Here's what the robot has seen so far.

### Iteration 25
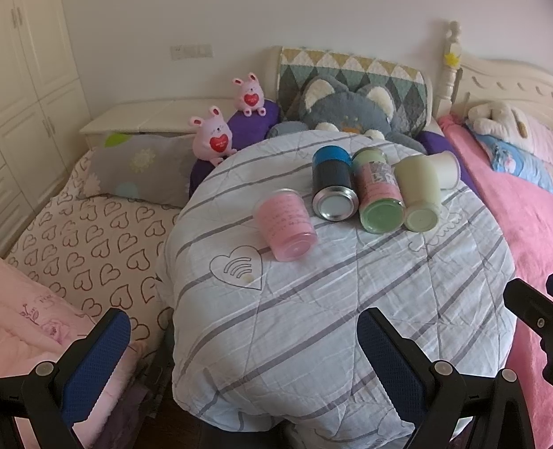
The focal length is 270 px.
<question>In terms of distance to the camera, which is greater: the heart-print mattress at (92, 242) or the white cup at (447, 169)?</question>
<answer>the heart-print mattress</answer>
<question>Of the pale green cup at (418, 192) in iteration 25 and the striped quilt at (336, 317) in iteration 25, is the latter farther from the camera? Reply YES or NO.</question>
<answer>NO</answer>
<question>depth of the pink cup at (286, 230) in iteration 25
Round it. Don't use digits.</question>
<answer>twelve inches</answer>

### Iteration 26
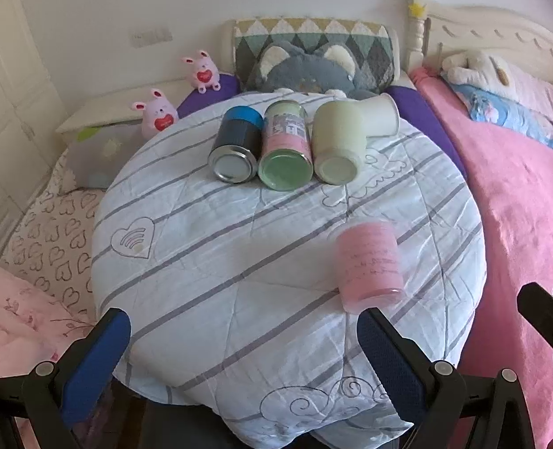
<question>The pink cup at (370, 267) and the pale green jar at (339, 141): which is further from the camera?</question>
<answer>the pale green jar</answer>
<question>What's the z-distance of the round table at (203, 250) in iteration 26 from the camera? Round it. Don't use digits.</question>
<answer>eleven inches</answer>
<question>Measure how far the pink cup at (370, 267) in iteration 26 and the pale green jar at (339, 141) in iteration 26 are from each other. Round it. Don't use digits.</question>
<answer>seven inches</answer>
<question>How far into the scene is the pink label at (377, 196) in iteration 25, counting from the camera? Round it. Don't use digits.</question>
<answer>thirteen inches</answer>
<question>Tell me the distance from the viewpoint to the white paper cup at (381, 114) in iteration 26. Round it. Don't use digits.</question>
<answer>fifteen inches</answer>
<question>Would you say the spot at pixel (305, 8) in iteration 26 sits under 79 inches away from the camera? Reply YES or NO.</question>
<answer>YES</answer>
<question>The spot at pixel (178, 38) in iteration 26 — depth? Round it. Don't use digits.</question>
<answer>forty-four inches</answer>
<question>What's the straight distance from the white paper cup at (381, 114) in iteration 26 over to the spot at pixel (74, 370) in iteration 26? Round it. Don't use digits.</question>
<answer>seventeen inches</answer>
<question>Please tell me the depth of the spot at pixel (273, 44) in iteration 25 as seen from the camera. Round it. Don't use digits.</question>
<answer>forty-four inches</answer>
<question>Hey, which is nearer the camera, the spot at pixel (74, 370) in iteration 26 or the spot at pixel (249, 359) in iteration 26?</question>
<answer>the spot at pixel (74, 370) in iteration 26</answer>
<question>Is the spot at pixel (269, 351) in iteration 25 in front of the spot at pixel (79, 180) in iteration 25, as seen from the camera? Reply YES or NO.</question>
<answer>YES</answer>
